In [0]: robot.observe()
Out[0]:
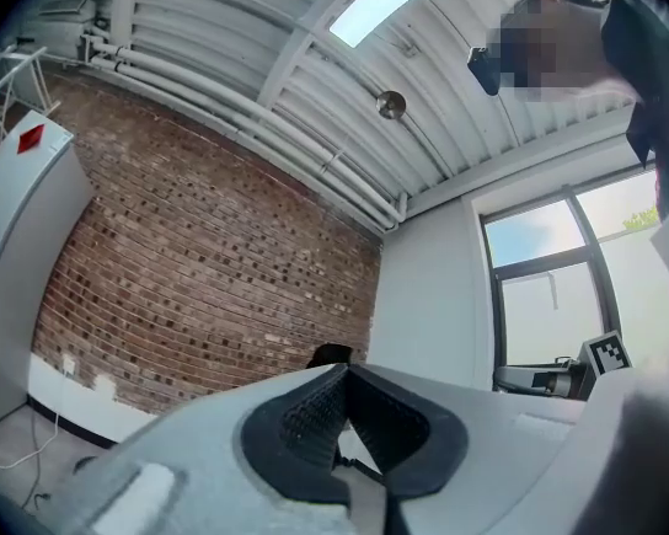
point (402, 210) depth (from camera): 191 cm
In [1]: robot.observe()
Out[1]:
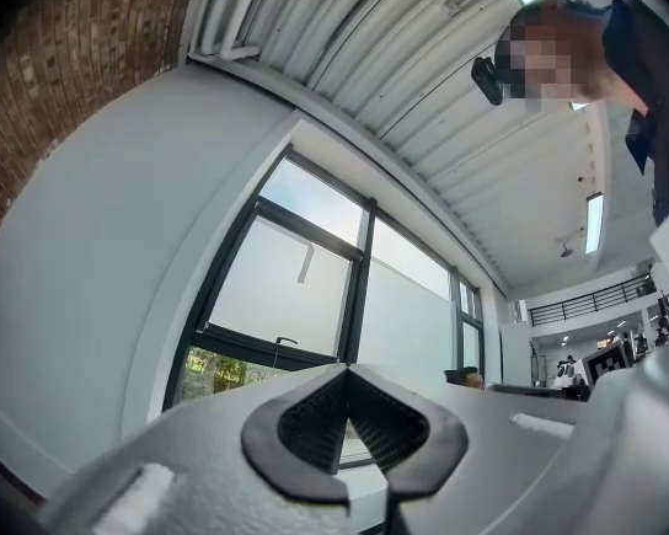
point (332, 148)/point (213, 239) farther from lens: point (332, 148)
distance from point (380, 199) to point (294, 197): 84 cm
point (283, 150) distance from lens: 130 cm
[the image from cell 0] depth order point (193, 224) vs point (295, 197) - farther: point (295, 197)
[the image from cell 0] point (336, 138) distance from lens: 160 cm
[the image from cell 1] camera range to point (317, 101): 116 cm
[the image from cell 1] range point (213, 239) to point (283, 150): 103 cm
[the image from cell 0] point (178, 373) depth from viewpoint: 84 cm
